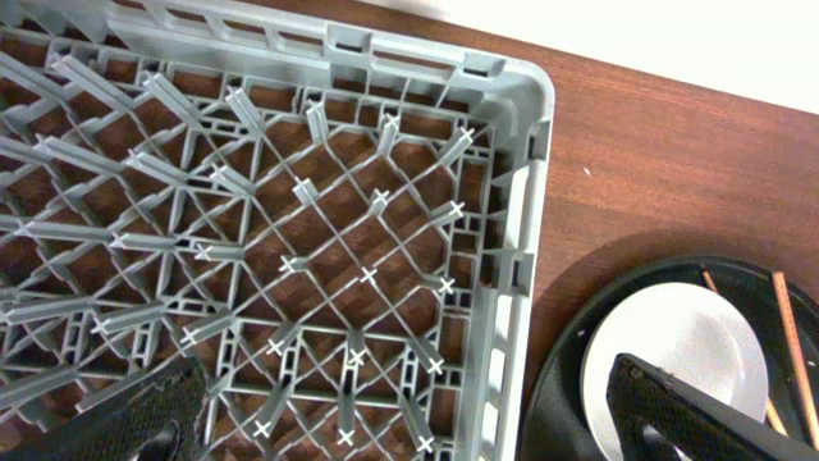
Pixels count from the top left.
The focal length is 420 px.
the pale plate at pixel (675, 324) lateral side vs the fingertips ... right
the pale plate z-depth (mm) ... 393
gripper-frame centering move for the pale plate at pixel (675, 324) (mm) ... right by 252, down by 180
